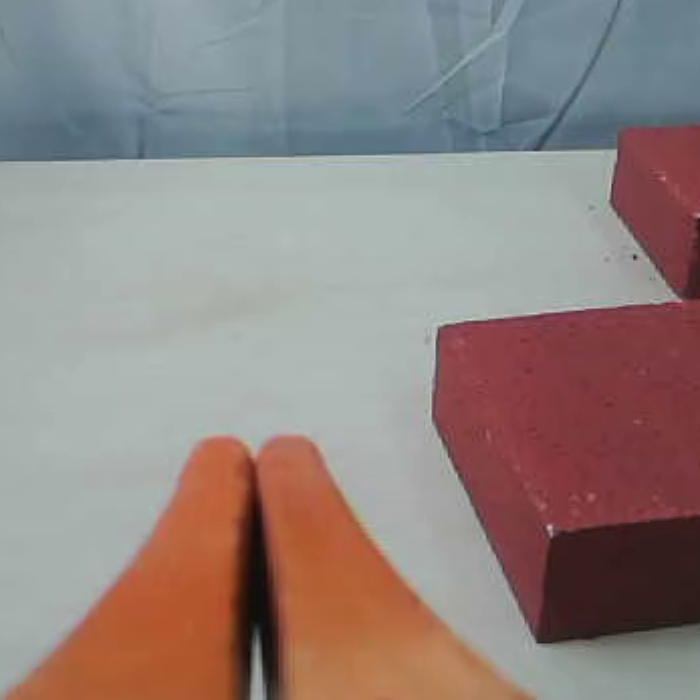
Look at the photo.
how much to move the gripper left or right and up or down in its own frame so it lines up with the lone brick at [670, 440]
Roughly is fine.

Move 14 centimeters to the right and 11 centimeters down.

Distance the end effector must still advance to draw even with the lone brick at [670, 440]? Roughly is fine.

Estimated 19 centimeters.

